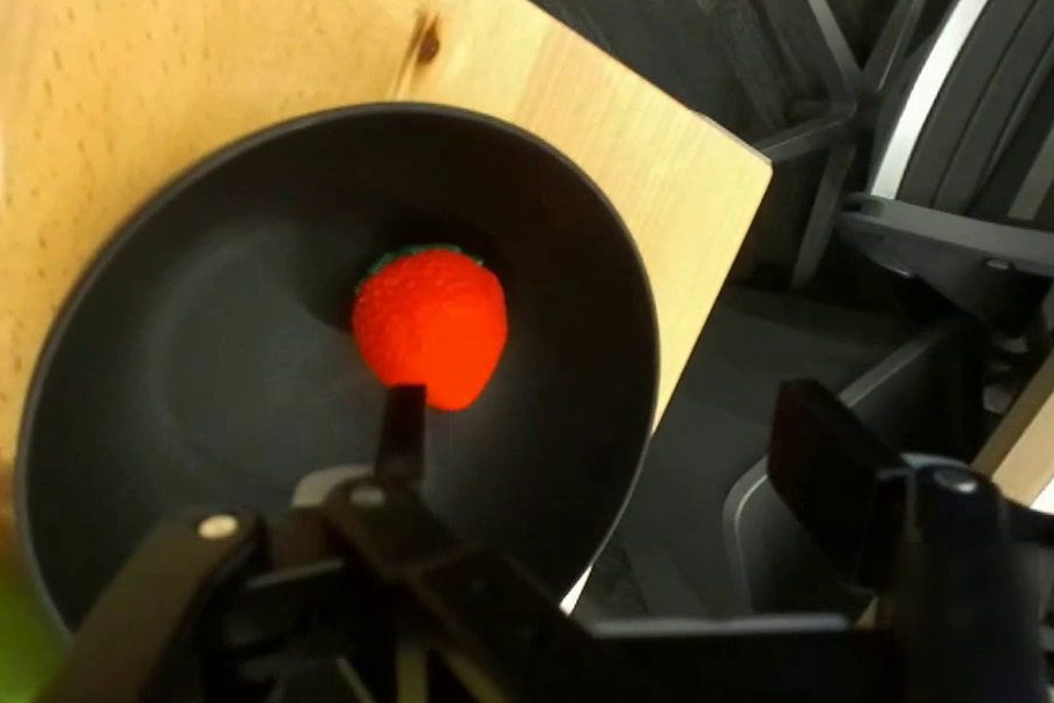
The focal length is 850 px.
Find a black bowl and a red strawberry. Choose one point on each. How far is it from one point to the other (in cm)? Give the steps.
Black bowl: pixel (231, 273), depth ~ 23.8 cm
Red strawberry: pixel (434, 326), depth ~ 22.9 cm
Gap across the image ~ 5.9 cm
Depth gap = 23.8 - 22.9 = 0.9 cm
Straight-line distance = sqrt(gap across the image**2 + depth gap**2) = sqrt(5.9**2 + 0.9**2) = 6.0 cm
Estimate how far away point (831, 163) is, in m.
1.49
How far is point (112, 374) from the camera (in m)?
0.22
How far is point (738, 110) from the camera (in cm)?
146.9
